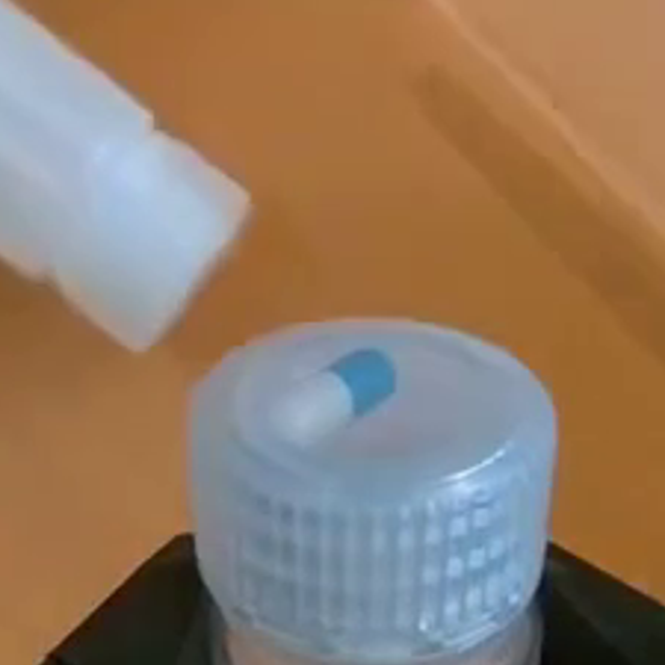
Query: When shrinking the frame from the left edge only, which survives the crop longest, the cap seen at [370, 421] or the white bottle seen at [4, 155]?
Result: the cap
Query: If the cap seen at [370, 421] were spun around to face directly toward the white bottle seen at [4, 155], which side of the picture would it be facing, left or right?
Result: left
